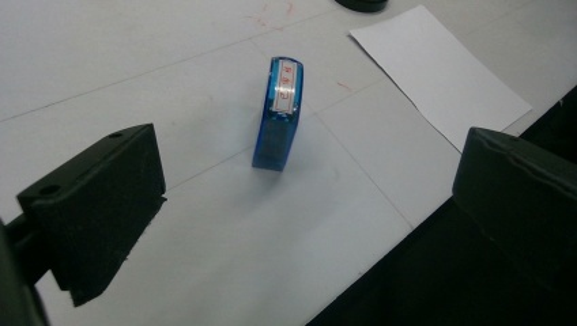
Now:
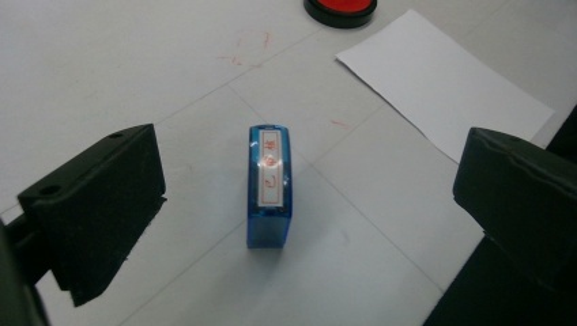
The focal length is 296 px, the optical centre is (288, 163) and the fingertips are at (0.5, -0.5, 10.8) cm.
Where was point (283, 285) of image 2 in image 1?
[278, 201]
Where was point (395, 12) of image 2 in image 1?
[406, 5]
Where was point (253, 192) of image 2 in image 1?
[269, 102]
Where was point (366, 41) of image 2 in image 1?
[378, 25]
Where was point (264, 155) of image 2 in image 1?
[282, 76]
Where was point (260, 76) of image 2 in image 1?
[280, 37]
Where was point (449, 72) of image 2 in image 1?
[447, 62]
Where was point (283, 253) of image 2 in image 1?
[282, 176]
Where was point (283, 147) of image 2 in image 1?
[297, 78]
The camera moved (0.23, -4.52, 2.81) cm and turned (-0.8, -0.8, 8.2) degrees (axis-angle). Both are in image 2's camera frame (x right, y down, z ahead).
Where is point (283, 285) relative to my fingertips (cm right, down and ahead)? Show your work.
In image 1: (278, 201)
Lens distortion: small
With the camera's turn undone = (278, 201) rotated by (0.8, 0.8, -8.2) degrees = (287, 198)
Shift in y = 198 - 285 = -87 px
Pixels from centre = 198 - 163 = 35 px
Depth = (focal length * move down - pixels from centre * move ahead) / shift = (296 * (-4.52) - 35 * 2.81) / (-87) = (-1337.92 - 98.35) / (-87) = -1436.27 / (-87) = 16.5 cm
Right of the camera = (x - centre x) * depth / focal length = (283 - 288) * 16.5 / 296 = -0.3 cm
Down from the camera = (y - centre y) * depth / focal length = (285 - 163) * 16.5 / 296 = 6.8 cm
Offset = (right, down, depth) - fingertips = (-0.3, 6.8, 16.5) - (0.5, -0.5, 10.8) = (-0.8, 7.3, 5.7) cm
Would the fingertips close on that exact spot? no
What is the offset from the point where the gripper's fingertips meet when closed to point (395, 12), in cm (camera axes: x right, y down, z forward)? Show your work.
In image 1: (406, 5)
Lens distortion: small
With the camera's turn undone = (406, 5) rotated by (0.8, 0.8, -8.2) degrees = (387, -17)
Shift in y = -17 - 12 = -29 px
Pixels from centre = -17 - 163 = -180 px
Depth = (focal length * move down - pixels from centre * move ahead) / shift = (296 * (-4.52) - (-180) * 2.81) / (-29) = (-1337.92 - (-505.8)) / (-29) = -832.12 / (-29) = 28.7 cm
Right of the camera = (x - centre x) * depth / focal length = (395 - 288) * 28.7 / 296 = 10.4 cm
Down from the camera = (y - centre y) * depth / focal length = (12 - 163) * 28.7 / 296 = -14.6 cm
Offset = (right, down, depth) - fingertips = (10.4, -14.6, 28.7) - (0.5, -0.5, 10.8) = (9.9, -14.1, 17.9) cm
Would the fingertips close on that exact spot? no
